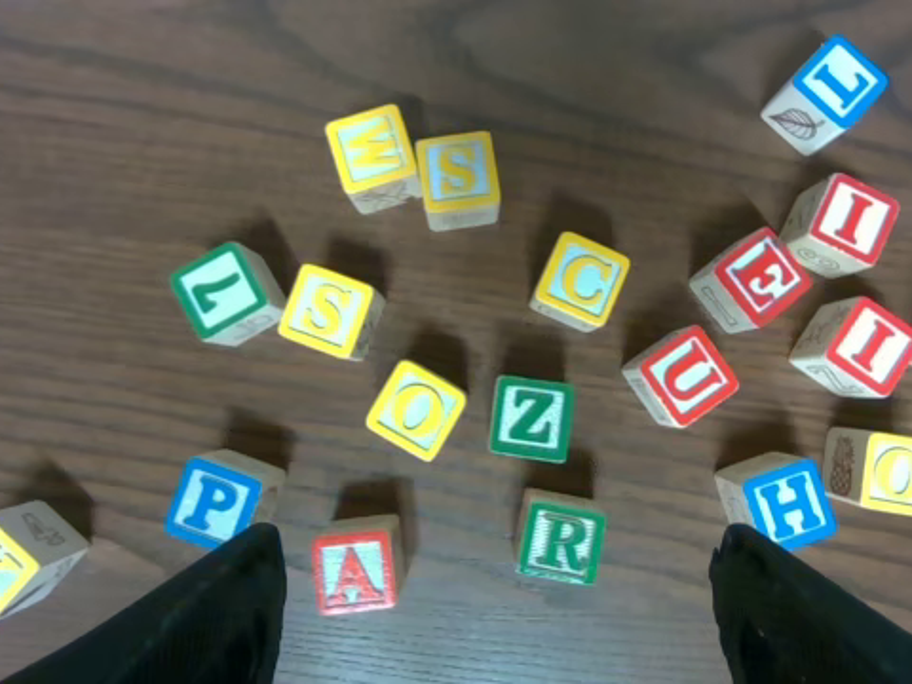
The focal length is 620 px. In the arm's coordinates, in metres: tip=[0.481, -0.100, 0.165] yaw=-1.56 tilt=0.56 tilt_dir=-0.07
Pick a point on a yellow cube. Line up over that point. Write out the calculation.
Yellow cube: at (420, 401)
Spot straight below the gripper: (473, 464)
Error right in the picture ≈ -0.021 m
Error up in the picture ≈ 0.026 m
Picture right, in the arm's axes = (cos(yaw), sin(yaw)) = (cos(-1.56), sin(-1.56)) = (0.011, -1.000)
Picture up, in the arm's axes = (-sin(yaw), cos(yaw)) = (1.000, 0.011)
Move = error right × picture right + error up × picture up = -0.021 × (0.011, -1.000) + 0.026 × (1.000, 0.011) = (0.026, 0.021) m
Target = tip + move = (0.481, -0.100) + (0.026, 0.021) = (0.507, -0.079) m
Length of the move = √(0.026² + 0.021²) = 0.033 m
Lined up already (within 0.02 m)? 0.033 ≥ 0.02, so no
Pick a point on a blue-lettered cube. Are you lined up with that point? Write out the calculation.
Blue-lettered cube: at (230, 487)
Spot straight below the gripper: (473, 464)
Error right in the picture ≈ -0.091 m
Error up in the picture ≈ -0.007 m
Picture right, in the arm's axes = (cos(yaw), sin(yaw)) = (cos(-1.56), sin(-1.56)) = (0.011, -1.000)
Picture up, in the arm's axes = (-sin(yaw), cos(yaw)) = (1.000, 0.011)
Move = error right × picture right + error up × picture up = -0.091 × (0.011, -1.000) + (-0.007) × (1.000, 0.011) = (-0.008, 0.091) m
Target = tip + move = (0.481, -0.100) + (-0.008, 0.091) = (0.473, -0.009) m
Length of the move = √((-0.008)² + 0.091²) = 0.091 m
Lined up (within 0.02 m)? 0.091 ≥ 0.02, so no
